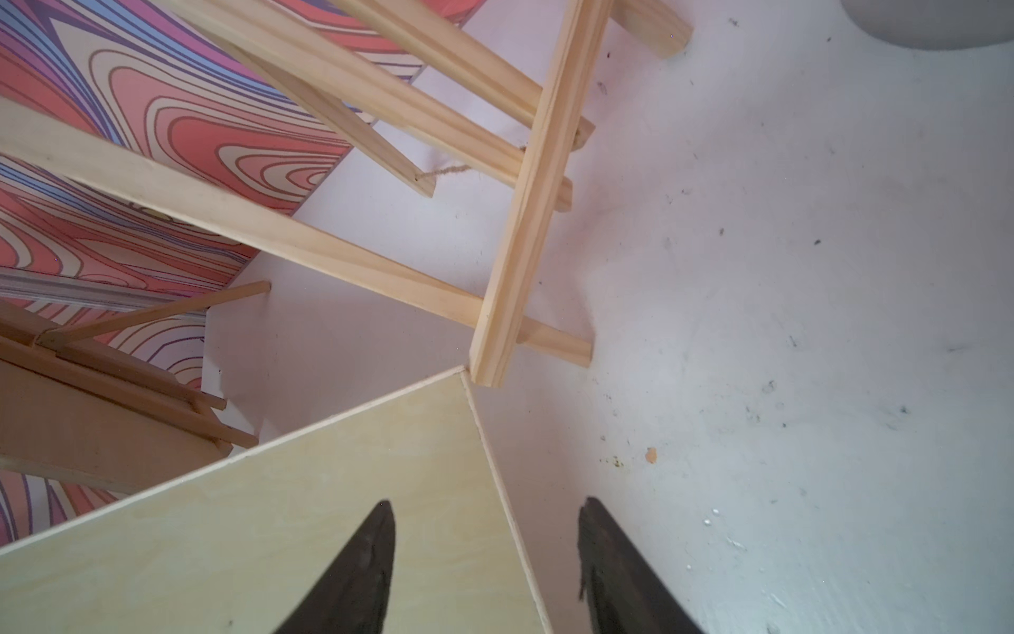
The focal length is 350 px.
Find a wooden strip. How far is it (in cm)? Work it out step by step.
Location: (505, 280)
Edges: (518, 184), (555, 195)
Span in pixels = √((555 - 518)² + (195 - 184)²) = 39 px
Physical span ≈ 1.7 cm
Depth = focal length × physical span / span in pixels = 350 × 1.7 / 39 = 15.3 cm
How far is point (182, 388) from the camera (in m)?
0.548
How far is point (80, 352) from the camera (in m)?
0.440
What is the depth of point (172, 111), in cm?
41.9
